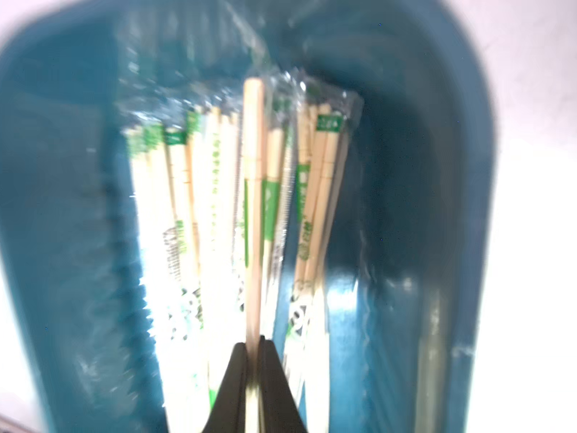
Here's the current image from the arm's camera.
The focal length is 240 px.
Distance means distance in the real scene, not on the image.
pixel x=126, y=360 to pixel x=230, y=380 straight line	12 cm
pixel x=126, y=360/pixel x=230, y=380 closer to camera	Pixel x=230, y=380
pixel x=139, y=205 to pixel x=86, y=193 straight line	3 cm
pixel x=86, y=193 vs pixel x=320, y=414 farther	Pixel x=320, y=414
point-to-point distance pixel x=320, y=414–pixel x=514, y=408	9 cm
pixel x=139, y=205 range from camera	14 cm
